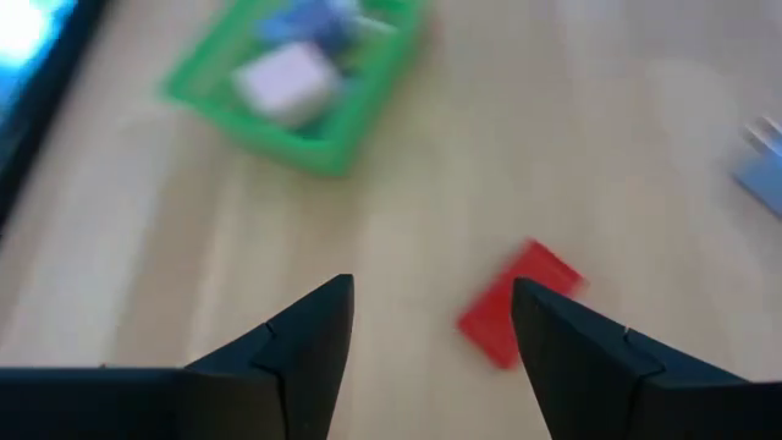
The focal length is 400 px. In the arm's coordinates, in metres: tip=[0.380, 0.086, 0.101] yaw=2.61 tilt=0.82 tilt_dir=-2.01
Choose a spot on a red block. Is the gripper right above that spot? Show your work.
Red block: at (491, 315)
Spot straight below the gripper: (435, 355)
Offset right in the picture ≈ 0.028 m
Offset up in the picture ≈ 0.017 m
Picture right, in the arm's axes = (cos(yaw), sin(yaw)) = (cos(2.61), sin(2.61)) = (-0.862, 0.507)
Picture up, in the arm's axes = (-sin(yaw), cos(yaw)) = (-0.507, -0.862)
Move = offset right × picture right + offset up × picture up = 0.028 × (-0.862, 0.507) + 0.017 × (-0.507, -0.862) = (-0.033, 0.000) m
Target = tip + move = (0.380, 0.086) + (-0.033, 0.000) = (0.347, 0.086) m
Length of the move = √((-0.033)² + 0.000²) = 0.033 m
Lined up (within 0.02 m)? 0.033 ≥ 0.02, so no
